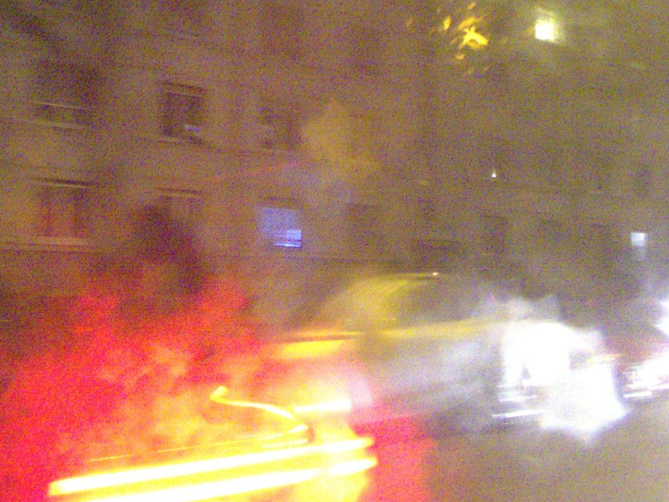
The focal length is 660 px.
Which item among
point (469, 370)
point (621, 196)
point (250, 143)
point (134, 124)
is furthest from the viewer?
point (621, 196)

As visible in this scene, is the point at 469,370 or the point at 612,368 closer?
the point at 469,370

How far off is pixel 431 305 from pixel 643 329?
417 cm

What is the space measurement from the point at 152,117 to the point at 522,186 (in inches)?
662

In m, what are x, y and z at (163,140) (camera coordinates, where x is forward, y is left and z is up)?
(18.92, 4.97, 3.11)

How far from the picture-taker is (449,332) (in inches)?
264

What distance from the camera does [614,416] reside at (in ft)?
23.9

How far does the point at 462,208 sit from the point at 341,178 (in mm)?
6115

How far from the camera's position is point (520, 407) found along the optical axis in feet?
24.2

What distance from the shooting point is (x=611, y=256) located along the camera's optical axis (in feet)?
87.3

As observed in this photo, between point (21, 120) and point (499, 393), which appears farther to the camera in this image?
point (21, 120)

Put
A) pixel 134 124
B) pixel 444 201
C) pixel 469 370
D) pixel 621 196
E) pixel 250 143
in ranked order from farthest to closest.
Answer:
pixel 621 196
pixel 444 201
pixel 250 143
pixel 134 124
pixel 469 370

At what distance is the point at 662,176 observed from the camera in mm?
36609

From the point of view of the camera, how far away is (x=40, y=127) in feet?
54.6

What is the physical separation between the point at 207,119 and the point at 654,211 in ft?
82.4

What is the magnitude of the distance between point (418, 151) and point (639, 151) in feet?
47.3

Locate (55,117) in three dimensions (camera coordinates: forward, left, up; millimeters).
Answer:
(16901, 7429, 3437)

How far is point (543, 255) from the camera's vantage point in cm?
3011

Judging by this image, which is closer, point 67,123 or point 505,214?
point 67,123

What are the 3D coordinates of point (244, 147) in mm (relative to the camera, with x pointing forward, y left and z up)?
(20679, 2828, 3113)

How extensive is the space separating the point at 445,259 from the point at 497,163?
5025mm

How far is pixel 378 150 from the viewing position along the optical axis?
2444 cm

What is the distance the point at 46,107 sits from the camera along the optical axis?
55.6 ft
